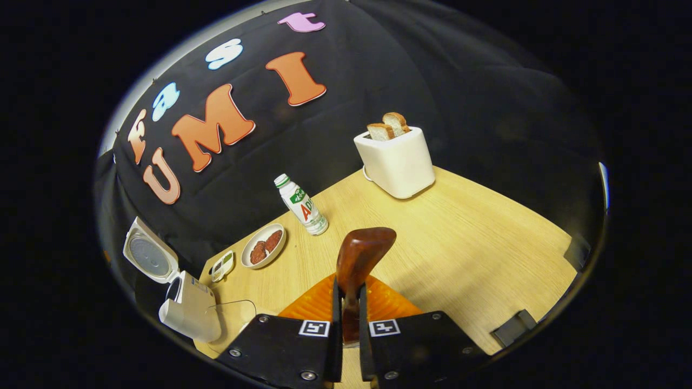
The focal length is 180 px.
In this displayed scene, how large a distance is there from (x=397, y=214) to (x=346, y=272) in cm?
31.4

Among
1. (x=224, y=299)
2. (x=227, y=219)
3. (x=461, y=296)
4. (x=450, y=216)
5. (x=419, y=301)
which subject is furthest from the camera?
(x=227, y=219)

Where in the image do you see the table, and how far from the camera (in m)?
[476, 243], 0.224 m

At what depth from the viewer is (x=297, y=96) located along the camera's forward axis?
53.6 cm

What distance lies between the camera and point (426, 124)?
0.713 m

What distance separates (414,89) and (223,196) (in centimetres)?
104.3

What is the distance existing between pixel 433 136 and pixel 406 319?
2.958 feet

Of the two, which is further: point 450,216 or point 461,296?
point 450,216

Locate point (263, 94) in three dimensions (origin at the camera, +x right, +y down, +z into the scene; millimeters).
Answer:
(-326, -454, 490)

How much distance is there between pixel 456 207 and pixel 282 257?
0.468 m

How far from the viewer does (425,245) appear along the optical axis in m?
0.280

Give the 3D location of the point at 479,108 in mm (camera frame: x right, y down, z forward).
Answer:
(518, -399, 438)

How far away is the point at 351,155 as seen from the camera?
2.353 feet

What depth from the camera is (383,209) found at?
0.428 metres

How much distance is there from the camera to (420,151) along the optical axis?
1.126 feet

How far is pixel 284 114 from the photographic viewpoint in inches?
21.98

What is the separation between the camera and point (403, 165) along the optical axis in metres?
0.348

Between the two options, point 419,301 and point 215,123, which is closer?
point 419,301
